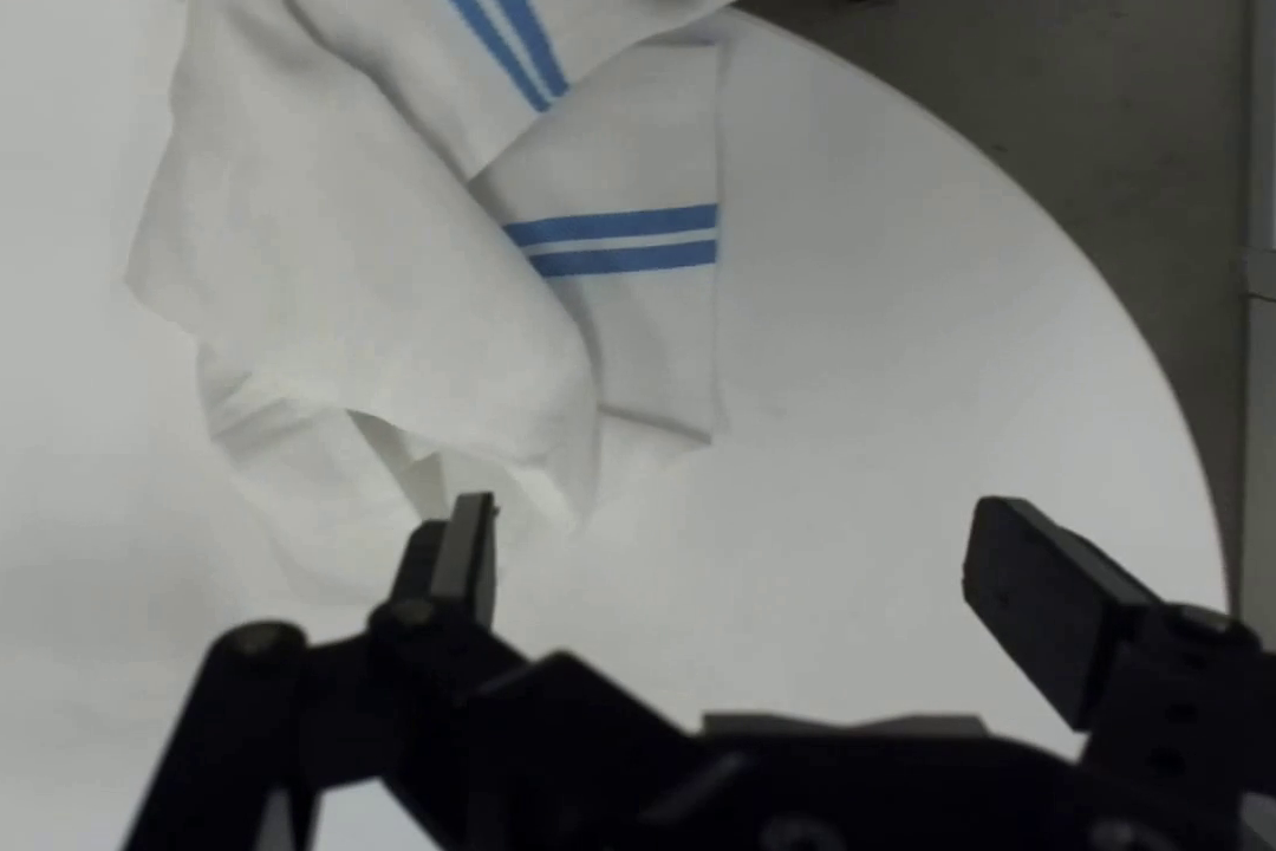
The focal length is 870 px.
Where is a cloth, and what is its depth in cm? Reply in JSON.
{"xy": [408, 376], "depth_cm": 35.8}
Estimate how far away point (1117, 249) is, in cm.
105.4
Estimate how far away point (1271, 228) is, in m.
1.025
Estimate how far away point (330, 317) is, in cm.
34.8
